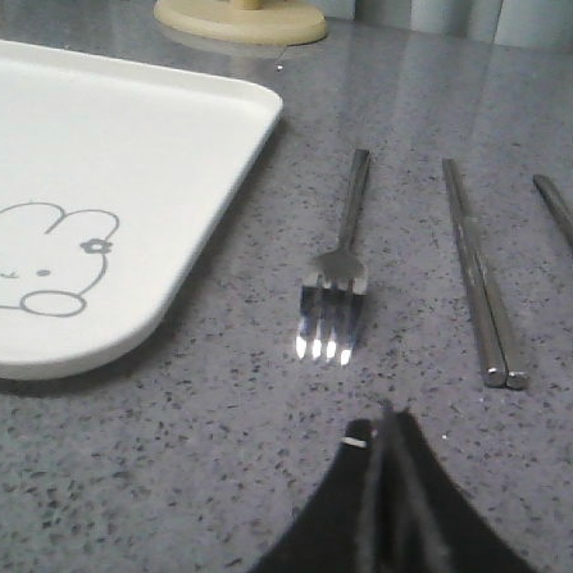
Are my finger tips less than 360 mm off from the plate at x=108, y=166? yes
